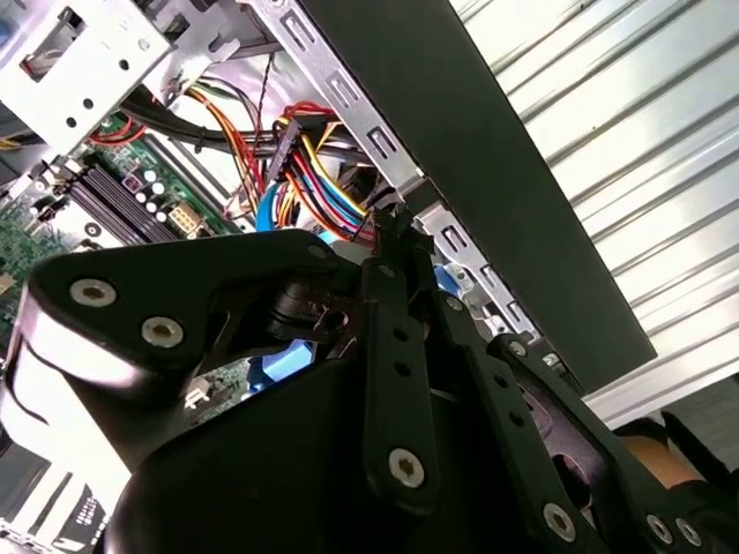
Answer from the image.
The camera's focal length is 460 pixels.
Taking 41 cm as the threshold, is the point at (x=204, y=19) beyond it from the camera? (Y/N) N
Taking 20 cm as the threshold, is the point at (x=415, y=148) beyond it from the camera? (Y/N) N
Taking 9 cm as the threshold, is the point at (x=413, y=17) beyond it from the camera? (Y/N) Y
